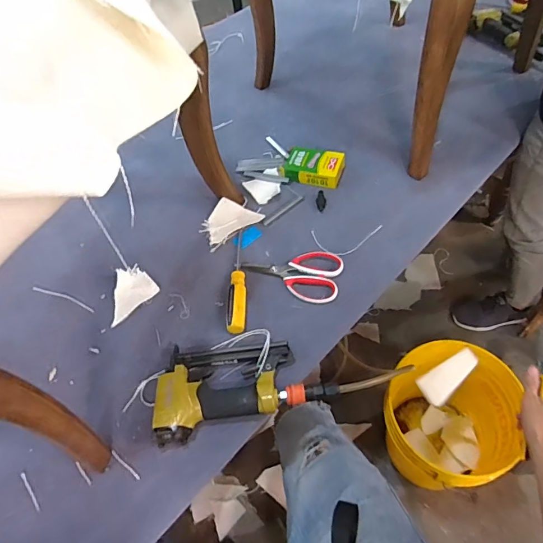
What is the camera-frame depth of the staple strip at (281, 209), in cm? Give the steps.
Opposite edges: (262, 224), (303, 196)
Actual size parallel to the image plane ≈ 9.8 cm
Size in pixels = √((303 - 262)² + (224 - 196)²) = 50 px
Focal length ≈ 410 px
Depth = focal length × actual size / size in pixels = 410 × 9.8 / 50 = 80.4 cm
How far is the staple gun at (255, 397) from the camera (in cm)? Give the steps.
Opposite edges: (153, 404), (293, 356)
Actual size parallel to the image plane ≈ 21.7 cm
Size in pixels = √((293 - 153)² + (404 - 356)²) = 148 px
Depth = focal length × actual size / size in pixels = 410 × 21.7 / 148 = 60.1 cm
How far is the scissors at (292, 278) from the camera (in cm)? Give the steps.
Opposite edges: (240, 266), (337, 285)
Actual size parallel to the image plane ≈ 17.5 cm
Size in pixels = √((337 - 240)² + (285 - 266)²) = 99 px
Depth = focal length × actual size / size in pixels = 410 × 17.5 / 99 = 72.5 cm
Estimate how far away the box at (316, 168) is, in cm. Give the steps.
Opposite edges: (279, 167), (342, 175)
Actual size parallel to the image plane ≈ 13.3 cm
Size in pixels = √((342 - 279)² + (175 - 167)²) = 64 px
Depth = focal length × actual size / size in pixels = 410 × 13.3 / 64 = 85.2 cm
